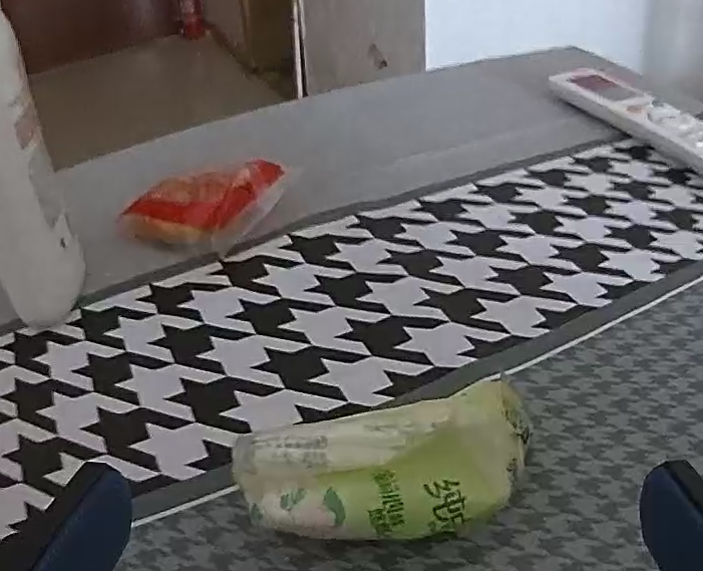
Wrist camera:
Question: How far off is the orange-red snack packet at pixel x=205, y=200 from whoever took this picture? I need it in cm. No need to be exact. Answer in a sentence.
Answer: Relative to the camera, the orange-red snack packet at pixel x=205, y=200 sits at a depth of 30 cm.

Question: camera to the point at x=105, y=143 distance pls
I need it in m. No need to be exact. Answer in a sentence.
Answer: The point at x=105, y=143 lies at roughly 2.27 m from the camera.

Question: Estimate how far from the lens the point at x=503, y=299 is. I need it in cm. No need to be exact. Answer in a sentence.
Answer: The point at x=503, y=299 lies at roughly 26 cm from the camera.

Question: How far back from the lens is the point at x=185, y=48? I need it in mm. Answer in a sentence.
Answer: The camera sees the point at x=185, y=48 at a depth of 3180 mm.

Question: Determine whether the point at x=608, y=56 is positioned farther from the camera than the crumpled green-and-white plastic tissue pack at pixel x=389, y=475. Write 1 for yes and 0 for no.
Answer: 1

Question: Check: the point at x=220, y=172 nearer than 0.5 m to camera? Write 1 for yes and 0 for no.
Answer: 1

